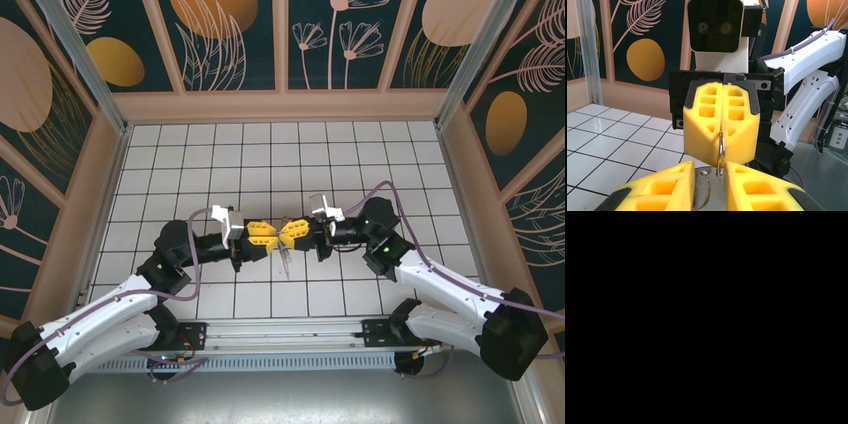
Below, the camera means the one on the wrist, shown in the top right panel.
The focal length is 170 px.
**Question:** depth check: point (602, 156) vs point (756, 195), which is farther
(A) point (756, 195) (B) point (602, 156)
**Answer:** (B)

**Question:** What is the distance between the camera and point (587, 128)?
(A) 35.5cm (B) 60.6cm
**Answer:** (B)

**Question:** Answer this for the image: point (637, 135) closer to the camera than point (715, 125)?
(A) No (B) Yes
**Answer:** (A)

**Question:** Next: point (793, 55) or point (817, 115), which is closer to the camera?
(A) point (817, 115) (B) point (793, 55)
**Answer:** (B)

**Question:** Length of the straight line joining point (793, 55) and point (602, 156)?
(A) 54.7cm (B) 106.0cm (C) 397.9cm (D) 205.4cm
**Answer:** (A)

